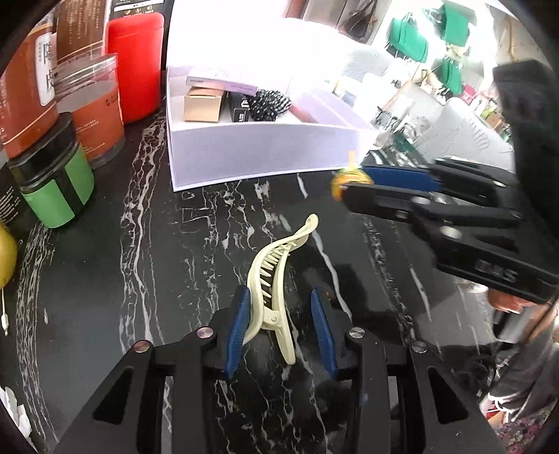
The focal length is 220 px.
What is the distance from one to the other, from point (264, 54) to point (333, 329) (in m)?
0.402

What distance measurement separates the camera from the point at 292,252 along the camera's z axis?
0.531 feet

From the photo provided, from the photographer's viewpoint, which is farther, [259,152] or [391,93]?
[391,93]

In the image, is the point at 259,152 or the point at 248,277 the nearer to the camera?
the point at 248,277

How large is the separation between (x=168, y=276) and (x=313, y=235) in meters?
0.116

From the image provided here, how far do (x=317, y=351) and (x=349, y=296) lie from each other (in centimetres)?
5.0

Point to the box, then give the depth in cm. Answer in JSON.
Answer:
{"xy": [262, 154], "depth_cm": 17.6}

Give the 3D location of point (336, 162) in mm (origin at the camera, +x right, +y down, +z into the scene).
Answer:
(67, -85, 230)

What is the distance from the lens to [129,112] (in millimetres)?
188

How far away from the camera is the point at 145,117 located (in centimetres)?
21.8

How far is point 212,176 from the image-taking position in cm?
17.3

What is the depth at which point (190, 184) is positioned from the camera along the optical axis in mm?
169

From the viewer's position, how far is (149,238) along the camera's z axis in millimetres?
137

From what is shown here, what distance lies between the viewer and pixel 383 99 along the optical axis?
223 mm

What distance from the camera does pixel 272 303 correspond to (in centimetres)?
12.2

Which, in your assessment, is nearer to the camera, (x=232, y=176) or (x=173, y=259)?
(x=173, y=259)

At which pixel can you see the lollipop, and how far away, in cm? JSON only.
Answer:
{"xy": [346, 176], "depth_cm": 12.7}

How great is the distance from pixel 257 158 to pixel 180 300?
130 mm

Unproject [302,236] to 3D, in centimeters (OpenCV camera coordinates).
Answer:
(1.8, 0.0, 15.4)
